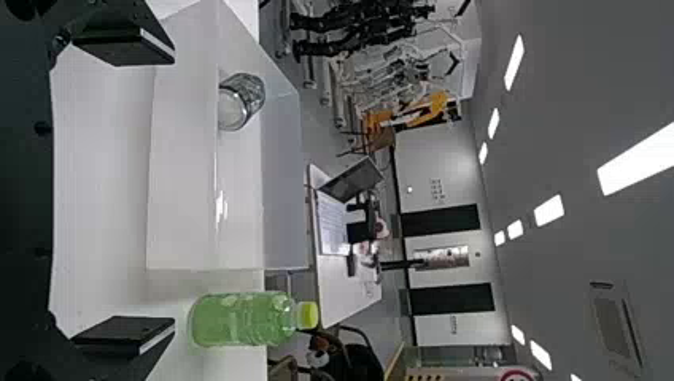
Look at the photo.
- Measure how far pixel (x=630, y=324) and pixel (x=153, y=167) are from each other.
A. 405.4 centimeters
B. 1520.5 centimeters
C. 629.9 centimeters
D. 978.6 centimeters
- A. 405.4 centimeters
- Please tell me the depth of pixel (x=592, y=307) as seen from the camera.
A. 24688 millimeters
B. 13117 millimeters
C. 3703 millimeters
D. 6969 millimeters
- C. 3703 millimeters
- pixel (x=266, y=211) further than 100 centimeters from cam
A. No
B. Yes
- A. No
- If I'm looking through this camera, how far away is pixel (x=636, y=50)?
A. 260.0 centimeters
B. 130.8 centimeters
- A. 260.0 centimeters
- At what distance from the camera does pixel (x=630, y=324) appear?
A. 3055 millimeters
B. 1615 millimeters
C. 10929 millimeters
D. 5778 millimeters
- A. 3055 millimeters
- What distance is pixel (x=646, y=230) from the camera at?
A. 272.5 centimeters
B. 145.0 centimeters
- A. 272.5 centimeters
